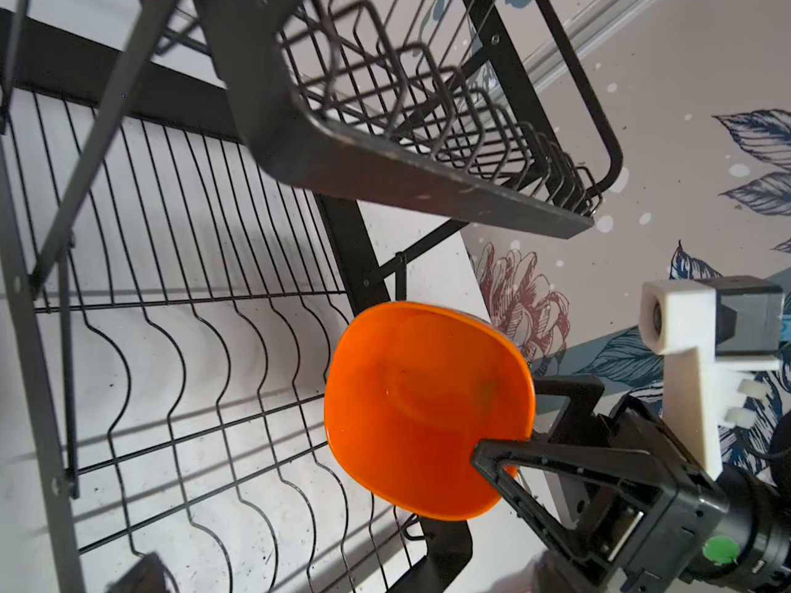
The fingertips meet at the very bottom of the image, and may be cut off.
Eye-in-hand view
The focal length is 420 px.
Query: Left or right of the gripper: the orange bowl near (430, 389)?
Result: right
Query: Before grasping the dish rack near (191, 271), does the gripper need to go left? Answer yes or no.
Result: yes
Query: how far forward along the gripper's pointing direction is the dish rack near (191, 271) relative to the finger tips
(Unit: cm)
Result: 24.5
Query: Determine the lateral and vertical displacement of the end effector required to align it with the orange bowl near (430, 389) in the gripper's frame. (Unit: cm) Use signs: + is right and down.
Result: (5.7, 6.6)
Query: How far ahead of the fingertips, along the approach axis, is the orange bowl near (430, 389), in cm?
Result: 16.7
